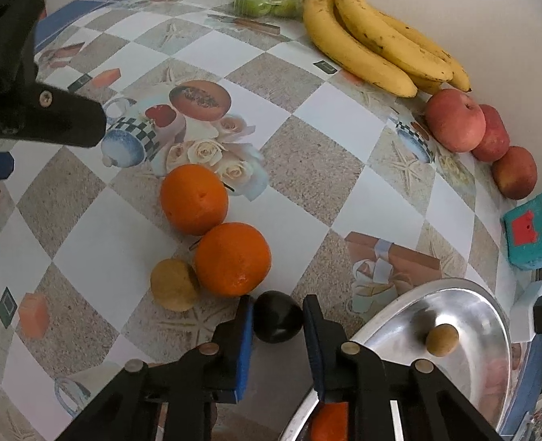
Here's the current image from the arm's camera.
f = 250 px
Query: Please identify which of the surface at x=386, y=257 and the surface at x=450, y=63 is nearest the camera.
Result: the surface at x=386, y=257
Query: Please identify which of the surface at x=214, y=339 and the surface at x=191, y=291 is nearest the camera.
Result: the surface at x=214, y=339
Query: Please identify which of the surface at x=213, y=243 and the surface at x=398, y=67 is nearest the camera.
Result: the surface at x=213, y=243
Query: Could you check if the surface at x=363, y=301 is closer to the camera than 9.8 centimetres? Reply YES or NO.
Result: NO
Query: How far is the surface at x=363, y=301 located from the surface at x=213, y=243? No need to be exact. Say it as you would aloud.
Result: ten centimetres
